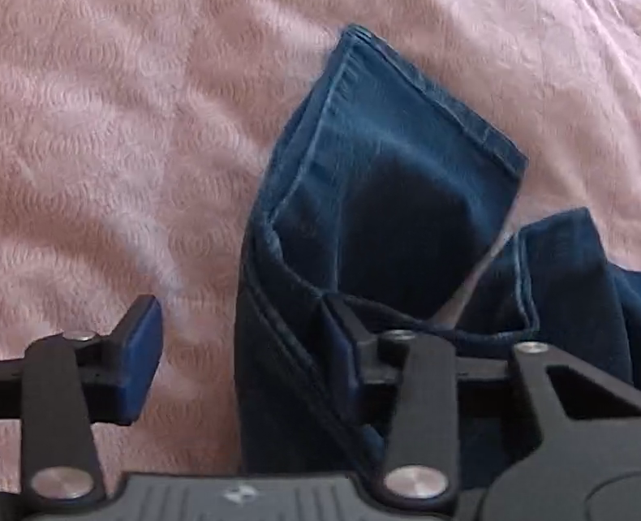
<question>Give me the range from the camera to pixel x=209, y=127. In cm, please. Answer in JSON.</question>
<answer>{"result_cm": 27}</answer>
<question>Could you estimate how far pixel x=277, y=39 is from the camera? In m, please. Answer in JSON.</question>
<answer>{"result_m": 0.29}</answer>
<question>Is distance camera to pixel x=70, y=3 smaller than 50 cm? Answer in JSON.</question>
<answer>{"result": true}</answer>
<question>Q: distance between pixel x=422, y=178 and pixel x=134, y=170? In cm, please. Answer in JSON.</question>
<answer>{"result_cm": 13}</answer>
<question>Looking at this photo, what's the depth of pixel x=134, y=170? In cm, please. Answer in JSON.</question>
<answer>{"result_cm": 25}</answer>
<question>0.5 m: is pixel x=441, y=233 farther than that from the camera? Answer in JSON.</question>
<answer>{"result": false}</answer>
